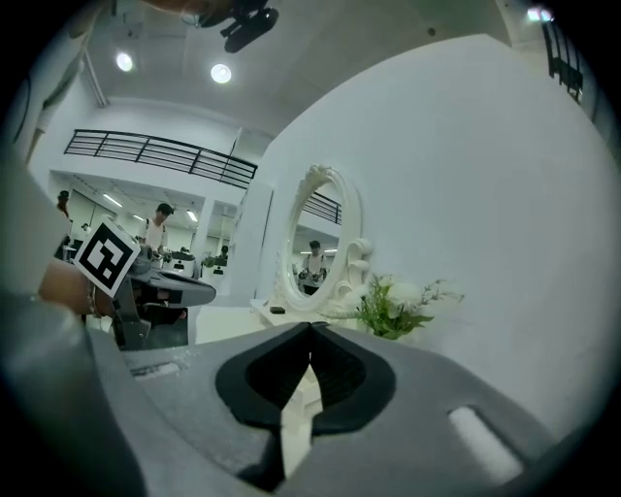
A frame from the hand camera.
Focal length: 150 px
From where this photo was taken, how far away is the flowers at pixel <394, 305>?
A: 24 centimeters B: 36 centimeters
A
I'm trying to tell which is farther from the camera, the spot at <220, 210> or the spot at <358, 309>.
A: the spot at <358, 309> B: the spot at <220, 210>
B
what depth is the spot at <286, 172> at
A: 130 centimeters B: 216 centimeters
A
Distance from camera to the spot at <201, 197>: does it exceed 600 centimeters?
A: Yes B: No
B
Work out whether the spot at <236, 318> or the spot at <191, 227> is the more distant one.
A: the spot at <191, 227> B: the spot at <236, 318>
A
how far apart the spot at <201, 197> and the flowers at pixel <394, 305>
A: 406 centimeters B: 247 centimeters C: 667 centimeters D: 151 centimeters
A
